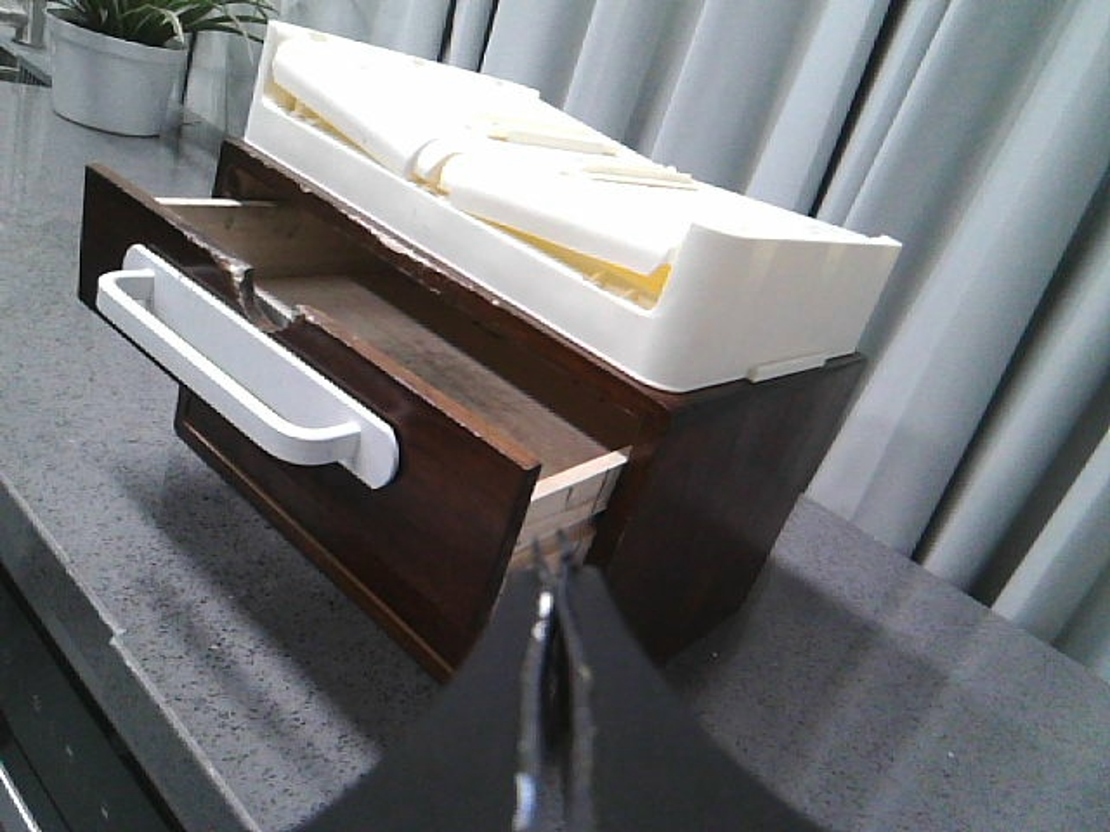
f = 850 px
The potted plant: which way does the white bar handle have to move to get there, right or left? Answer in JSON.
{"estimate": "left"}
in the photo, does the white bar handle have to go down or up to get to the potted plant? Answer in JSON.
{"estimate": "up"}
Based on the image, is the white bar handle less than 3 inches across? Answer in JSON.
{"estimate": true}
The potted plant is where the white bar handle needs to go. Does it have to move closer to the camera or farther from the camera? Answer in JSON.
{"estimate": "farther"}
